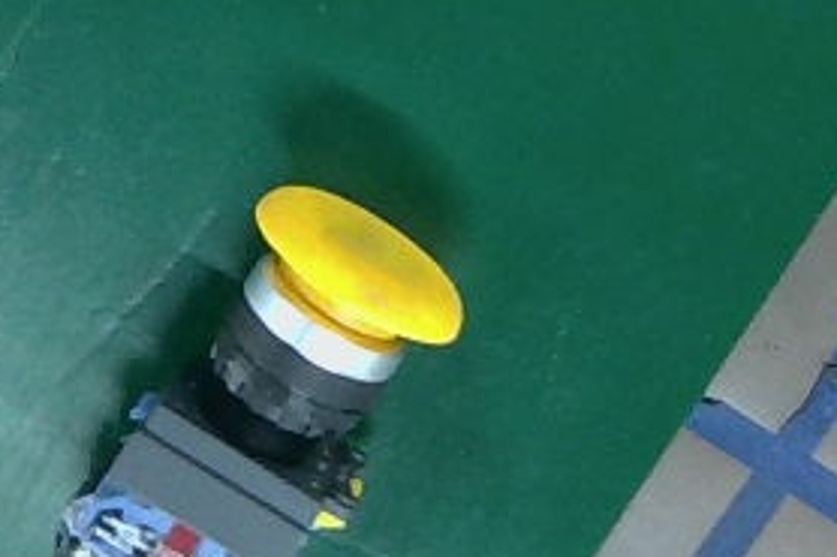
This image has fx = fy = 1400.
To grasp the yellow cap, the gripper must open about 0.8 inches.
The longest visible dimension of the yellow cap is 1.6 inches.
